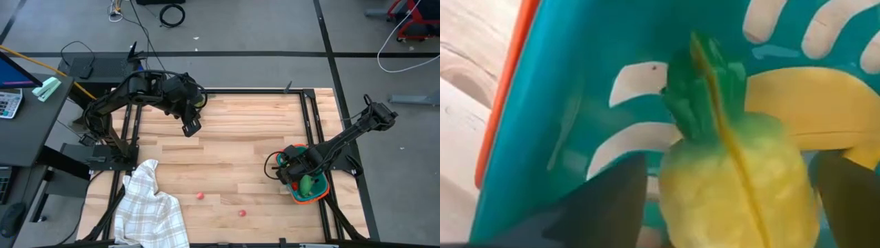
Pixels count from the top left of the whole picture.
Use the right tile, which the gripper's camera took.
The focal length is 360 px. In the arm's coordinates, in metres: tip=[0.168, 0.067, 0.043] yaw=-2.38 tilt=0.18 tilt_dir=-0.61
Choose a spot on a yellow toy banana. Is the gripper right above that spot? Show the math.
Yellow toy banana: at (823, 111)
Where the gripper would land: (738, 163)
Gap right in the picture: about 0.032 m
Gap up in the picture: about 0.011 m
Picture right, in the arm's axes = (cos(yaw), sin(yaw)) = (cos(-2.38), sin(-2.38)) = (-0.724, -0.690)
Picture up, in the arm's axes = (-sin(yaw), cos(yaw)) = (0.690, -0.724)
Move = gap right * picture right + gap up * picture up = 0.032 * (-0.724, -0.690) + 0.011 * (0.690, -0.724) = (-0.016, -0.030) m
Goal = tip + move = (0.168, 0.067) + (-0.016, -0.030) = (0.152, 0.037) m
Distance to move = sqrt((-0.016)^2 + (-0.030)^2) = 0.034 m
Lined up (within 0.02 m)? 0.034 >= 0.02, so no
